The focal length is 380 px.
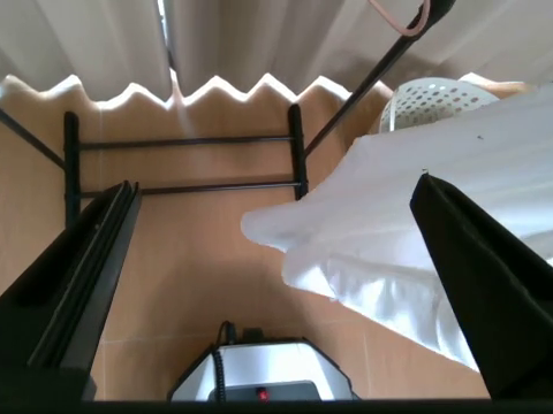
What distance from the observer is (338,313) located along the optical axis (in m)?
1.214

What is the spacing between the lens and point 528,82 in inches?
53.08

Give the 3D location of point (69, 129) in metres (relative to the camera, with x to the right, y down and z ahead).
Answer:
(-0.657, -0.248, 1.133)

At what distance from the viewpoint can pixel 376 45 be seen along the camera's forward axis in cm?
107.2

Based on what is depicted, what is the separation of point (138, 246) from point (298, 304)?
0.537 m

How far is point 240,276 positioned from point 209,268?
10.2cm

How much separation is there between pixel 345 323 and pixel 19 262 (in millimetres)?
1025

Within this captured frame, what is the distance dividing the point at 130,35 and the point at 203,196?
0.515 meters

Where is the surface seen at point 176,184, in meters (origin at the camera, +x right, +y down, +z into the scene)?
(-0.325, -0.075, 1.191)

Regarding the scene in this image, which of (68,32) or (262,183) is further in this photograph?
(262,183)

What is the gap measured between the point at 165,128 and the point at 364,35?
0.665 meters

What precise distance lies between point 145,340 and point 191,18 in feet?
2.962

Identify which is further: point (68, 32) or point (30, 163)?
point (30, 163)

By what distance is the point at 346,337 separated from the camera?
3.947 ft

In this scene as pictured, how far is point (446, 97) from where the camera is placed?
114.6cm

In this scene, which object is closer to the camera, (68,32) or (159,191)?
(68,32)

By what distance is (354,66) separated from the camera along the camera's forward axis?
3.853 ft

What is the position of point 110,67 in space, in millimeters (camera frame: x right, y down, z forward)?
(-465, -392, 1004)

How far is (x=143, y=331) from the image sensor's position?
1.102 m

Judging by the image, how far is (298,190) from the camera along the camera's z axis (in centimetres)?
125.6

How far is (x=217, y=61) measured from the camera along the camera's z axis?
110.5 cm
